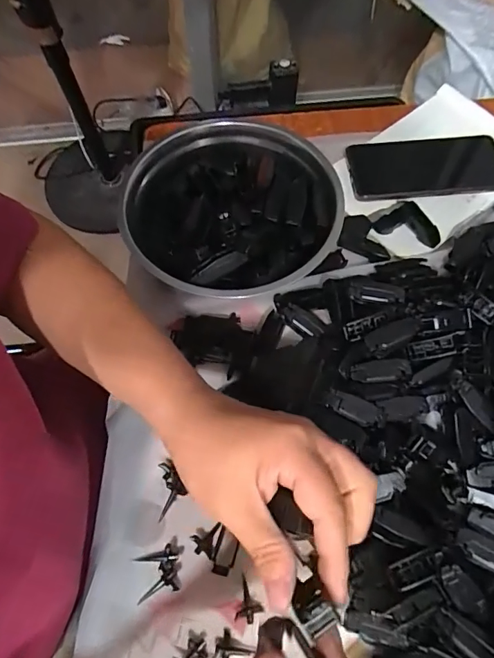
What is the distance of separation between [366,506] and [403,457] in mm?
126

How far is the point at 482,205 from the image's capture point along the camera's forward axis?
47.1 cm

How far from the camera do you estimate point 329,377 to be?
1.180ft

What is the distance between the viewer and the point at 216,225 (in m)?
0.420

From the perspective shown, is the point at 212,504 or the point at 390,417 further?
the point at 390,417

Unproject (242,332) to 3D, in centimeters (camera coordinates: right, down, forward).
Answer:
(-0.4, 0.3, 40.9)

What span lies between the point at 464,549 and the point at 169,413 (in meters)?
0.230

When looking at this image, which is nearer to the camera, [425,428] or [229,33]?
[425,428]

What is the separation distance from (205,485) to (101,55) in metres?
1.749

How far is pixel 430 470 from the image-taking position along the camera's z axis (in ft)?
1.143

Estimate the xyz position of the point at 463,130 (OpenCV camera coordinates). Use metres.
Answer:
(0.241, -0.222, 0.491)

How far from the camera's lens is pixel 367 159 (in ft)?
1.664

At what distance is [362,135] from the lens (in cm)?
50.6

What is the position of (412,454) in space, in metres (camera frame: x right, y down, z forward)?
(0.123, 0.093, 0.336)

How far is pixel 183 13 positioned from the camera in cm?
123.4

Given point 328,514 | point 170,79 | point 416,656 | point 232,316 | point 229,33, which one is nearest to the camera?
point 328,514

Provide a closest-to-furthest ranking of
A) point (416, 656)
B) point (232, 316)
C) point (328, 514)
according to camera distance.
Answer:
point (328, 514)
point (416, 656)
point (232, 316)

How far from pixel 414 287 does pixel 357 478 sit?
21.6 centimetres

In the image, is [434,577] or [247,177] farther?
[247,177]

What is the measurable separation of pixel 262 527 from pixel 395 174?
0.436m

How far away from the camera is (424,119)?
507mm

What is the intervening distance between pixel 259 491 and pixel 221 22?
4.225 ft

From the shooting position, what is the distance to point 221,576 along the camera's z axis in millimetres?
332
